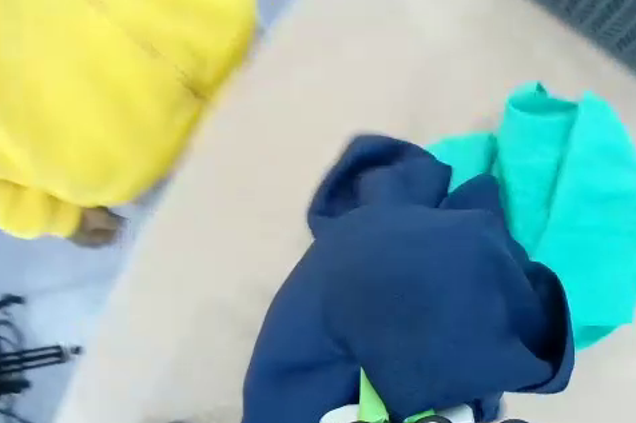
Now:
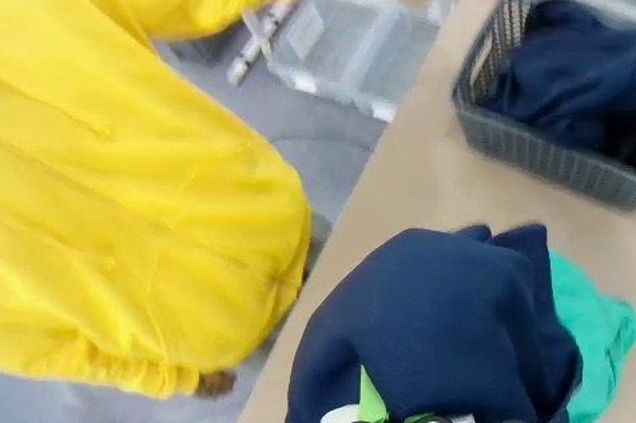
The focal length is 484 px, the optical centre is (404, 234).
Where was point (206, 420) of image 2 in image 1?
[80, 288]
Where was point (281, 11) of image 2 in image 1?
out of view
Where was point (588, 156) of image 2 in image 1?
out of view
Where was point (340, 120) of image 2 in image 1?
out of view
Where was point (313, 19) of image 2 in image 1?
out of view
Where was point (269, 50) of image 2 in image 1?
out of view
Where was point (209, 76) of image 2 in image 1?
out of view
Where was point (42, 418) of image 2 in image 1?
out of view
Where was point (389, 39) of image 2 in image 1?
out of view
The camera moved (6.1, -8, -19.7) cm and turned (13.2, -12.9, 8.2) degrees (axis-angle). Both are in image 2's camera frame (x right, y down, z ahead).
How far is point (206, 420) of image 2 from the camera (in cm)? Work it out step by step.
Same point in image 1: (80, 288)
Lens distortion: too large to triangulate
Depth by eye ≈ 160.1 cm
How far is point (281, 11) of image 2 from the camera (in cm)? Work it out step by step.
Same point in image 1: out of view, so can't triangulate
Depth by eye ≈ 205.2 cm
